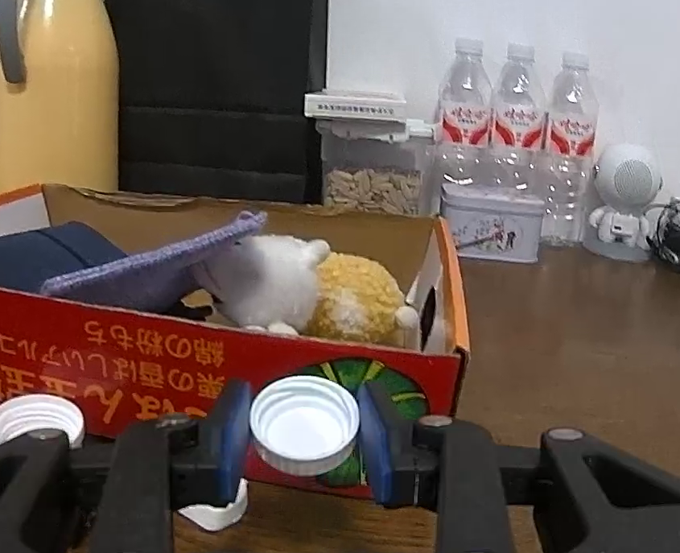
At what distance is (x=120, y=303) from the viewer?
256mm

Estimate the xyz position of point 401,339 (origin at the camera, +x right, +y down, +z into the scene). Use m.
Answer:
(0.037, 0.037, 0.354)

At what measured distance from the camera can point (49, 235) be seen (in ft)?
1.068

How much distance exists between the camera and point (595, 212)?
0.672m

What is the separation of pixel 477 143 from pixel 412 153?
0.341 feet

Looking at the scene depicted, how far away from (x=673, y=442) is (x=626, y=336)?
15.0cm

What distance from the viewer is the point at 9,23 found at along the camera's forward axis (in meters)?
0.428

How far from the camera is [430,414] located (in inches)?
8.48

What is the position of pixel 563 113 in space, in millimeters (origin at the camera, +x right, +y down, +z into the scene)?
(258, -184, 634)

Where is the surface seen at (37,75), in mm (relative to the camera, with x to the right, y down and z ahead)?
(-275, -183, 474)

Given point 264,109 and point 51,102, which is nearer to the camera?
point 51,102

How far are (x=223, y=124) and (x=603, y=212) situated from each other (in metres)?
0.451

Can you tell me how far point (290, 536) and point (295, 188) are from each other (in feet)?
1.471

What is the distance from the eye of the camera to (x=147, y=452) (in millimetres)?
85

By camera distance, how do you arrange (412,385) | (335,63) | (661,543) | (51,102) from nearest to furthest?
(661,543)
(412,385)
(51,102)
(335,63)

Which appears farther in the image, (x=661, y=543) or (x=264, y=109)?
(x=264, y=109)

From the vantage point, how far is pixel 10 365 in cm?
23.6

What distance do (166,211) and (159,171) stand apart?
215 millimetres

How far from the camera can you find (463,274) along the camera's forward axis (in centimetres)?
54.6

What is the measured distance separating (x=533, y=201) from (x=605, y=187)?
0.126 meters

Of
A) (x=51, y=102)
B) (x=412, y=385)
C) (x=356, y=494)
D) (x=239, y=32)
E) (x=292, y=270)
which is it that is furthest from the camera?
(x=239, y=32)

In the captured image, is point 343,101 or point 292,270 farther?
point 343,101

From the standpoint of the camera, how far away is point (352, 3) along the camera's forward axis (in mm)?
667
